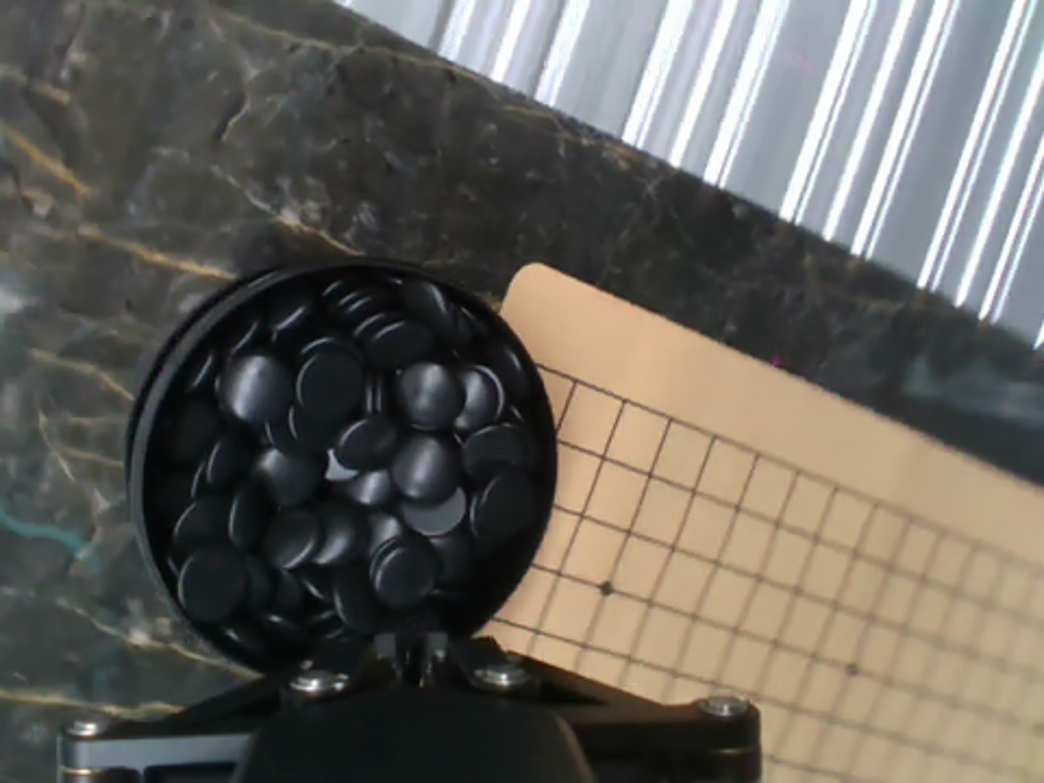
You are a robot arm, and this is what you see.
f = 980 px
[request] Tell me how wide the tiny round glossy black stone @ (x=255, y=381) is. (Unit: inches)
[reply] About 0.8 inches.
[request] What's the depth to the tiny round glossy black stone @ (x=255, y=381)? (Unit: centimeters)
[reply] About 28.2 centimeters.
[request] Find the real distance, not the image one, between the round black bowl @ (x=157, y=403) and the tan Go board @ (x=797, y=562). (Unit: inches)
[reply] About 12.2 inches.
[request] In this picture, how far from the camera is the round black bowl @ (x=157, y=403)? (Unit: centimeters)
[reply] About 26.7 centimeters.
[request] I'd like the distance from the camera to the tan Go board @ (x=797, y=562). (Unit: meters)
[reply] About 0.447 meters.
